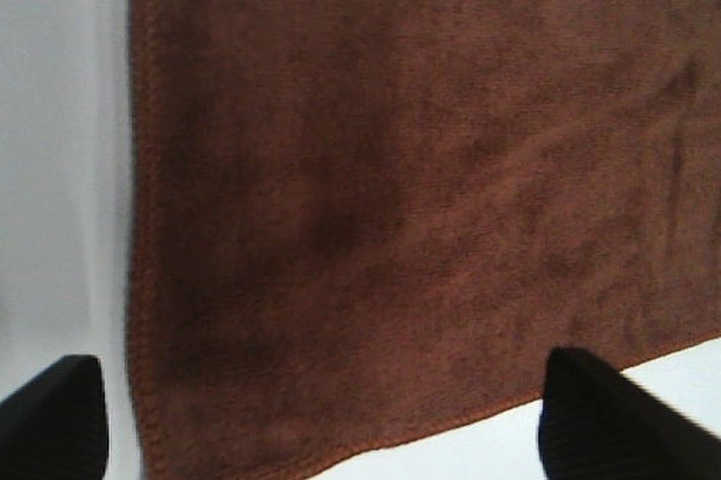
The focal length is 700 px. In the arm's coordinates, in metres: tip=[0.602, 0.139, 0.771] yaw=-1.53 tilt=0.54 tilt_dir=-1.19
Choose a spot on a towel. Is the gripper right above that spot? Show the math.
Towel: pixel (438, 164)
Where the gripper would land: (230, 330)
Error right in the image ≈ 0.059 m
Error up in the image ≈ 0.034 m
Image right, in the arm's axes = (cos(yaw), sin(yaw)) = (cos(-1.53), sin(-1.53)) = (0.041, -0.999)
Image up, in the arm's axes = (-sin(yaw), cos(yaw)) = (0.999, 0.041)
Move = error right * image right + error up * image up = 0.059 * (0.041, -0.999) + 0.034 * (0.999, 0.041) = (0.036, -0.058) m
Goal = tip + move = (0.602, 0.139) + (0.036, -0.058) = (0.638, 0.081) m
Length of the move = sqrt(0.036^2 + (-0.058)^2) = 0.068 m
Lined up (within 0.02 m)? 0.068 >= 0.02, so no
